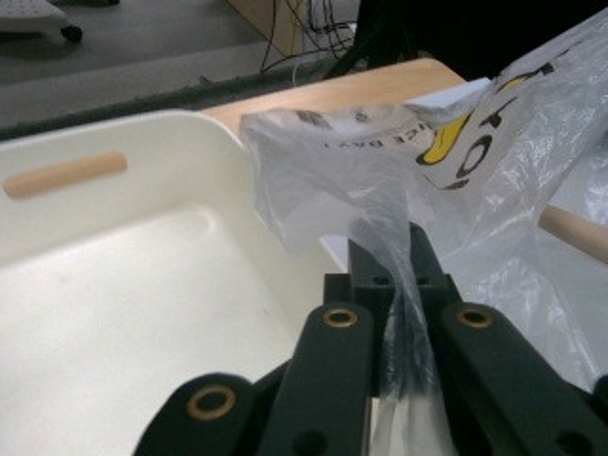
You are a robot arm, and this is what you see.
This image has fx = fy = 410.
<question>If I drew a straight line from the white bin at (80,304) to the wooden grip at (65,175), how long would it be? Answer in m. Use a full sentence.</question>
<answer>The white bin at (80,304) and the wooden grip at (65,175) sit about 0.087 m from each other.</answer>
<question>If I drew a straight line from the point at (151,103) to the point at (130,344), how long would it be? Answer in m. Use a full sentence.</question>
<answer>The point at (151,103) and the point at (130,344) sit about 1.261 m from each other.</answer>
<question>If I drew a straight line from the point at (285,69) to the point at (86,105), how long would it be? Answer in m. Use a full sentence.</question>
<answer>The point at (285,69) and the point at (86,105) sit about 0.712 m from each other.</answer>
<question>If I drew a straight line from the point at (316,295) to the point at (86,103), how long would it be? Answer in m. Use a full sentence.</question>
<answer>The point at (316,295) and the point at (86,103) sit about 1.350 m from each other.</answer>
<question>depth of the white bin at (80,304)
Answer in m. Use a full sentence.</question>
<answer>The depth at the white bin at (80,304) is 0.293 m.</answer>
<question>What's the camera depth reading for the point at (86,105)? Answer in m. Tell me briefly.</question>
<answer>The point at (86,105) sits 1.335 m from the camera.</answer>
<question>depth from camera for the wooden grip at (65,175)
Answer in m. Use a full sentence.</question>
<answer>The distance from the camera to the wooden grip at (65,175) is 0.281 m.</answer>
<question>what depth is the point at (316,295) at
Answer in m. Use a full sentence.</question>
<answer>The point at (316,295) has a depth from the camera of 0.260 m.</answer>
